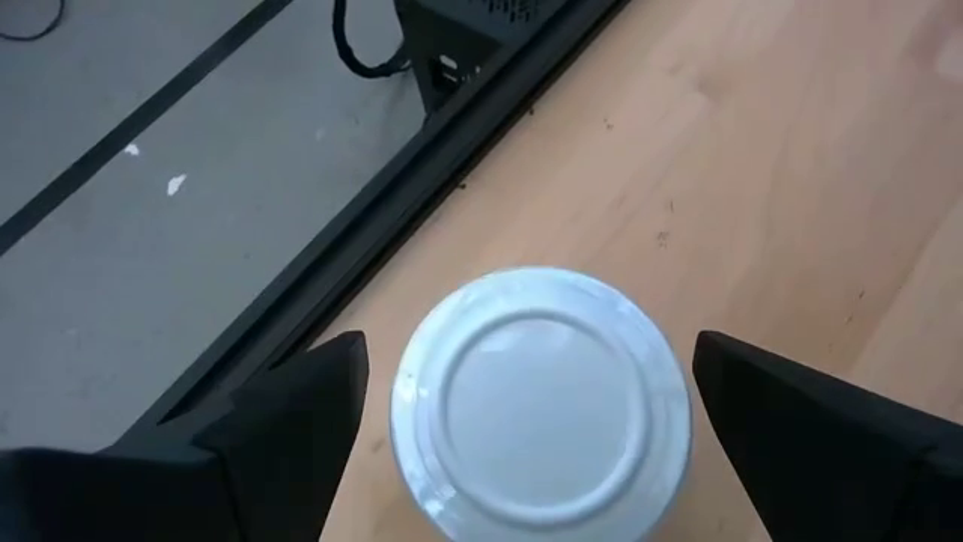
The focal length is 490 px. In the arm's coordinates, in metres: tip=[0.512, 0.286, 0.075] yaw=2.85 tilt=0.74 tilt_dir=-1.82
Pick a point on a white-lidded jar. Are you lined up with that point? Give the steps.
White-lidded jar: at (543, 405)
Where the gripper would land if lowered straight down: (530, 361)
Error right in the image ≈ 0.000 m
Error up in the image ≈ -0.015 m
Image right, in the arm's axes = (cos(yaw), sin(yaw)) = (cos(2.85), sin(2.85)) = (-0.958, 0.287)
Image up, in the arm's axes = (-sin(yaw), cos(yaw)) = (-0.287, -0.958)
Move = error right · image right + error up · image up = 0.000 · (-0.958, 0.287) + (-0.015) · (-0.287, -0.958) = (0.004, 0.014) m
Goal = tip + move = (0.512, 0.286) + (0.004, 0.014) = (0.516, 0.300) m
Distance to move = √(0.004² + 0.014²) = 0.015 m
Lined up (within 0.02 m)? 0.015 < 0.02, so yes
